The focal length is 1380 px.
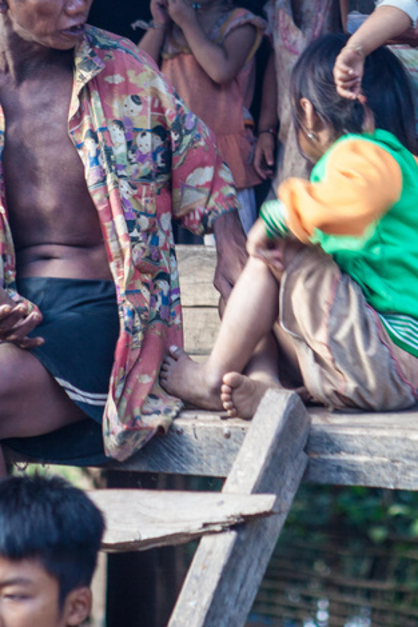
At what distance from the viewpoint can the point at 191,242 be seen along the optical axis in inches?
228

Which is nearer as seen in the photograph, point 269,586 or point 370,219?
point 370,219

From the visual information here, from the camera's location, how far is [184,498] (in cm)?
255

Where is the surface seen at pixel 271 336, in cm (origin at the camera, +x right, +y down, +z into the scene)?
(14, 5, 304)

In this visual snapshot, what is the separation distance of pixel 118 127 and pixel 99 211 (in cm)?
19

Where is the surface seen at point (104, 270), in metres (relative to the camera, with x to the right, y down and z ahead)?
(-0.23, -0.10, 3.04)

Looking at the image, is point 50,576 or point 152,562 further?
point 152,562

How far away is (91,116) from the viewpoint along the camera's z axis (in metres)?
2.96

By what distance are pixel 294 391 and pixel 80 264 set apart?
1.88ft

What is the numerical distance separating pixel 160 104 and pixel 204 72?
1677 mm

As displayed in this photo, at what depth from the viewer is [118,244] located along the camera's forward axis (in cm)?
292

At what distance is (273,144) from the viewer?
15.6ft

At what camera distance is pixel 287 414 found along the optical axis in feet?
8.71

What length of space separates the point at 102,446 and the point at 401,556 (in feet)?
16.8

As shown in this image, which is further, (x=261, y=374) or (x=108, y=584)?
(x=108, y=584)

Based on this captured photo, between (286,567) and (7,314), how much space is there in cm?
553

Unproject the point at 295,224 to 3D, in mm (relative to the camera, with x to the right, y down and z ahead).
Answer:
(180, -184, 2852)

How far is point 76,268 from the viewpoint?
3.02 meters

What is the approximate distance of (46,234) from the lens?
9.98 ft

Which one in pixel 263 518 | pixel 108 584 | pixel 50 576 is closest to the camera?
pixel 50 576

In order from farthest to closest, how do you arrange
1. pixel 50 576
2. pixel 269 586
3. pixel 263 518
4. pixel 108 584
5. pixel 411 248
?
pixel 269 586 > pixel 108 584 > pixel 411 248 > pixel 263 518 > pixel 50 576

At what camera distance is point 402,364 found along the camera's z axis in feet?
9.64

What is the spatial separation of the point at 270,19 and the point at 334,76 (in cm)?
181
